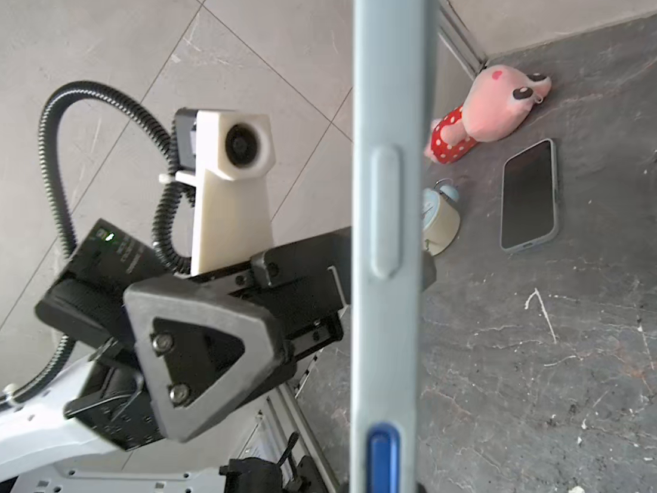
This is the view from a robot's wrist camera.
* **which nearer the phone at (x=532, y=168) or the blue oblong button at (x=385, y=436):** the blue oblong button
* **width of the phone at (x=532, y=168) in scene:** 7.5 centimeters
